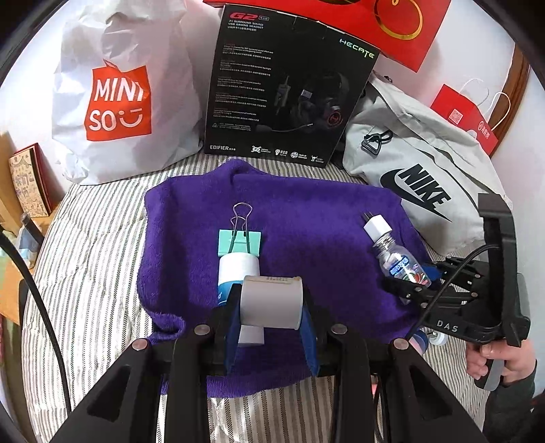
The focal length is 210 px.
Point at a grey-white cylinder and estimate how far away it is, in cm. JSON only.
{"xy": [271, 302], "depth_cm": 9.9}
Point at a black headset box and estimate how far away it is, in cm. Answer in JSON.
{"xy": [288, 80], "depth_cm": 21.3}
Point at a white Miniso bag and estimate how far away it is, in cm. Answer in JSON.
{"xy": [127, 109], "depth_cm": 14.2}
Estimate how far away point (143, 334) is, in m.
0.15
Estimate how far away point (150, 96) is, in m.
0.14
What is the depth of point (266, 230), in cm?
23.3
